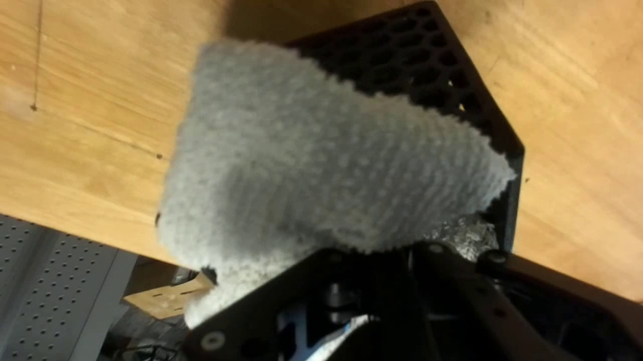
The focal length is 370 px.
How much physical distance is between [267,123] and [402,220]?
0.181 feet

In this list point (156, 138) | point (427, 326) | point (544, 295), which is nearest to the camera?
point (427, 326)

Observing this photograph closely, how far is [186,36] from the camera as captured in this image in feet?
0.738

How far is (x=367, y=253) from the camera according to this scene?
0.125m

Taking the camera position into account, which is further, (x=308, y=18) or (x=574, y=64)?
(x=574, y=64)

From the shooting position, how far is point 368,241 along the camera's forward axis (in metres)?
0.122

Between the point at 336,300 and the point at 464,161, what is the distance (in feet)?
0.198

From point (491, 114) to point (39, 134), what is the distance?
0.309 m

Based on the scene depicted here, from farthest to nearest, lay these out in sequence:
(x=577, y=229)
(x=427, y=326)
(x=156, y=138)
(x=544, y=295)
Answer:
(x=577, y=229) → (x=156, y=138) → (x=544, y=295) → (x=427, y=326)

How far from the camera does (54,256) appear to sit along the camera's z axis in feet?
2.797

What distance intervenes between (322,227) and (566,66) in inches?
8.49

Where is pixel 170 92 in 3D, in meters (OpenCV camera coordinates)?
(-0.104, -0.062, 0.252)

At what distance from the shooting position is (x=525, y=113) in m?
0.264

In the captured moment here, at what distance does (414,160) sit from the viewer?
115mm

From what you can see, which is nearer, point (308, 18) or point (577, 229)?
point (308, 18)

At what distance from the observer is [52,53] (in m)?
0.232

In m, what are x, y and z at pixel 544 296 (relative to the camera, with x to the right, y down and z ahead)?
(0.063, 0.032, 0.105)

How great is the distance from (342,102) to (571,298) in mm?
86

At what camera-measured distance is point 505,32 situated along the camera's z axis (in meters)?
0.223

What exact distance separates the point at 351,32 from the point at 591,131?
20.9 centimetres

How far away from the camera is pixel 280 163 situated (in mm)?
123

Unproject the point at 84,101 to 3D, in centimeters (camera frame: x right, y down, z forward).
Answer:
(-16.7, -5.7, 25.7)
